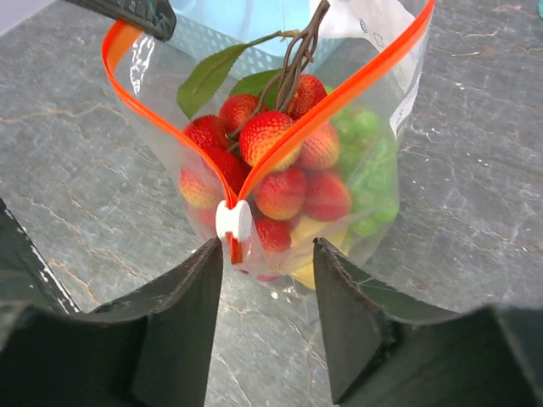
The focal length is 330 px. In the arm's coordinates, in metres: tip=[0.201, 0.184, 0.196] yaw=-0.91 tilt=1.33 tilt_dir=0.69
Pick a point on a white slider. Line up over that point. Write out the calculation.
White slider: pixel (233, 219)
Where the gripper would land: (291, 304)
Error right in the image ≈ -0.012 m
Error up in the image ≈ 0.004 m
Image right, in the arm's axes = (cos(yaw), sin(yaw)) = (cos(-0.91), sin(-0.91)) = (0.614, -0.790)
Image up, in the arm's axes = (-sin(yaw), cos(yaw)) = (0.790, 0.614)
Move = error right × image right + error up × image up = -0.012 × (0.614, -0.790) + 0.004 × (0.790, 0.614) = (-0.004, 0.012) m
New position = tip + move = (0.201, 0.184) + (-0.004, 0.012) = (0.197, 0.196) m
Distance to move = √((-0.004)² + 0.012²) = 0.013 m
Lined up before the move (within 0.02 m)? 0.013 < 0.02, so yes
